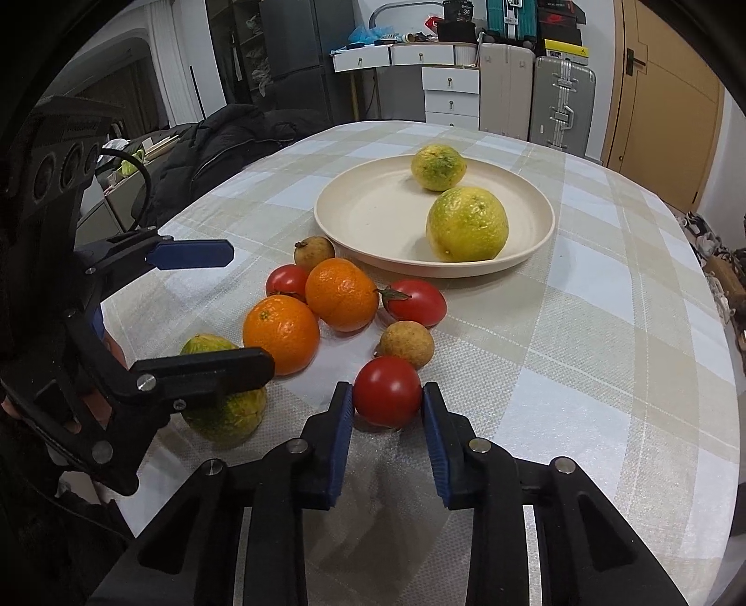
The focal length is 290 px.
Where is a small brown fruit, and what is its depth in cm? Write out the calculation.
Location: (405, 339)
Edge pixels: (382, 334), (433, 352)
Span in the image = sqrt((433 - 382)**2 + (352 - 334)**2) = 54 px
Real span ~ 2.6 cm
Distance from the camera = focal length * real span / span in the image = 290 * 2.6 / 54 = 14.0 cm
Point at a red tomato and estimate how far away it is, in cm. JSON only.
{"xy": [387, 392], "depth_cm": 10.8}
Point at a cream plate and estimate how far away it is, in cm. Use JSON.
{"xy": [374, 209], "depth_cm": 25.1}
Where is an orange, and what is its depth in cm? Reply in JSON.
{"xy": [280, 325], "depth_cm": 12.8}
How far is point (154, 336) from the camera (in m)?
0.18
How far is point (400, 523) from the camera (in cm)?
9.9
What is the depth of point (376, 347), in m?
0.16
